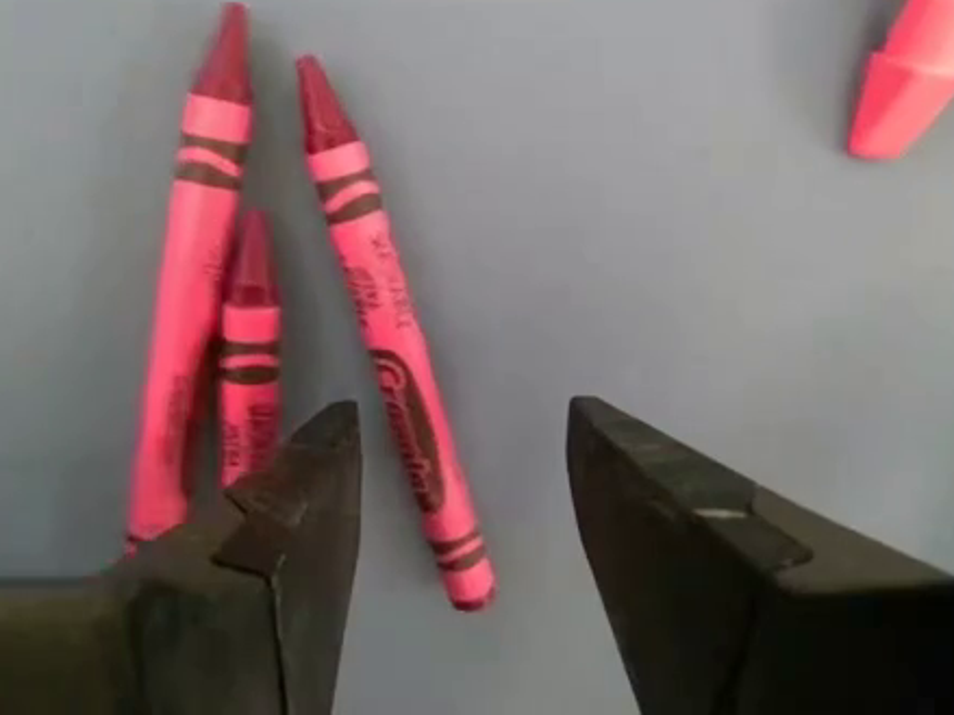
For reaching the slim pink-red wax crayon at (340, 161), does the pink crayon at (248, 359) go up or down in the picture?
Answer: up
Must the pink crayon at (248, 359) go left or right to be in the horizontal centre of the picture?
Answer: right
